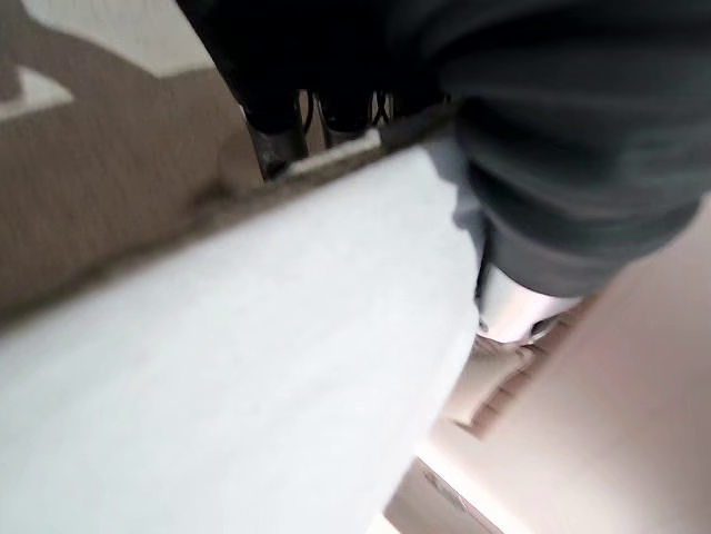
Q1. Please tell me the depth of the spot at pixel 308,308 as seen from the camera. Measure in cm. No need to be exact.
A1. 10 cm

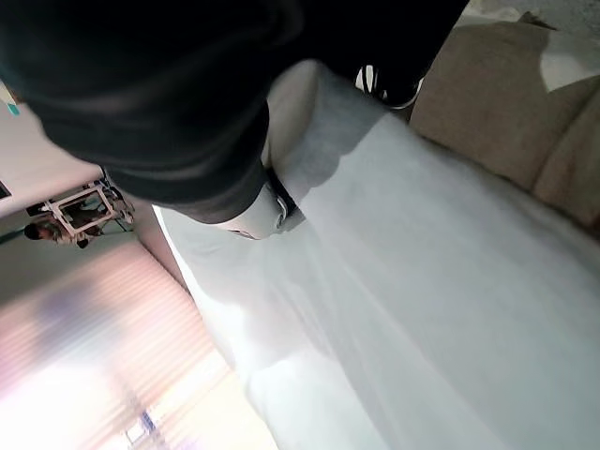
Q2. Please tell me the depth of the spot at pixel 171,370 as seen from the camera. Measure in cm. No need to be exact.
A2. 162 cm

